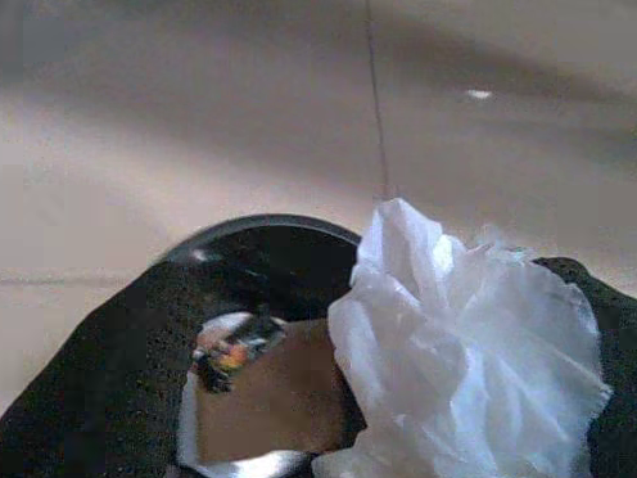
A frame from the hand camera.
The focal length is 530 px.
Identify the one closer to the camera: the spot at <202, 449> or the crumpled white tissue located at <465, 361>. The crumpled white tissue located at <465, 361>
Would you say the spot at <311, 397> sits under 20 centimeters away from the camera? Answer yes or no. No
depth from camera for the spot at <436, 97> 79.3 centimeters
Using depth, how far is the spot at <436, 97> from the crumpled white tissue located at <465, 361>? 77.0 centimeters
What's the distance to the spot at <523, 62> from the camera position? 84.4 centimeters
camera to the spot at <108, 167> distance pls 62.7 centimeters
